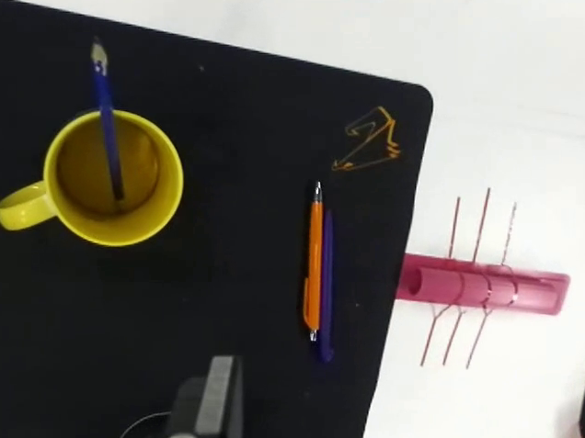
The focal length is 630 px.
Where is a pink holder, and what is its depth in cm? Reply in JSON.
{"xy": [490, 286], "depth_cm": 58.1}
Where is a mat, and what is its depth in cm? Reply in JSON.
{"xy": [30, 341], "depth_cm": 49.2}
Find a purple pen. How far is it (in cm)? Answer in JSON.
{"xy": [327, 295], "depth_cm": 54.8}
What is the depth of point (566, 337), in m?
0.659
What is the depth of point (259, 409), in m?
0.571
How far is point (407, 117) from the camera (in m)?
0.527
